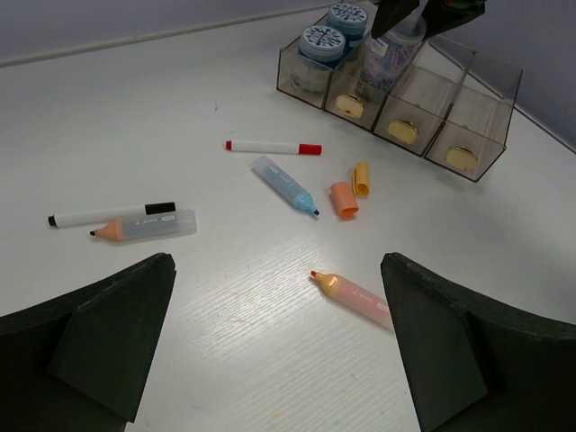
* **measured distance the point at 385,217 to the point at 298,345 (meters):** 0.184
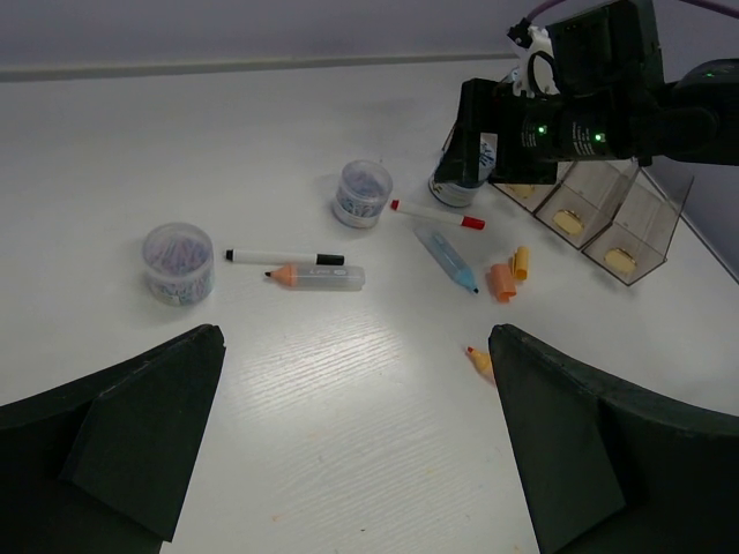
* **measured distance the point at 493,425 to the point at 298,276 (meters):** 0.245
